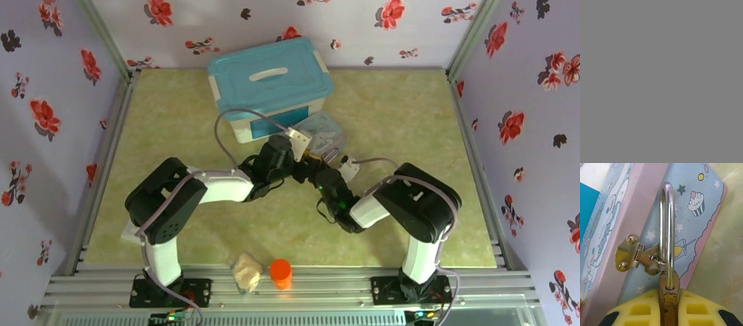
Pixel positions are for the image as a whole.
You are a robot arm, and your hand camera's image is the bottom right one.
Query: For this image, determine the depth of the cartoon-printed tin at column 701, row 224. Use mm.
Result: ~106 mm
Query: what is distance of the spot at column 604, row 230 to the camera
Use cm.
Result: ~9.5 cm
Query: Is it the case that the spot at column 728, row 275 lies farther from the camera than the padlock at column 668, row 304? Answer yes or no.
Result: yes
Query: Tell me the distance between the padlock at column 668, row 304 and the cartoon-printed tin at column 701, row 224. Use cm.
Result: ~6.5 cm
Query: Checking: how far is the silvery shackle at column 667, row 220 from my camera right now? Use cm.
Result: ~7.1 cm
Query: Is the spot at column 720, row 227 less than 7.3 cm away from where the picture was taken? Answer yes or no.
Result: no
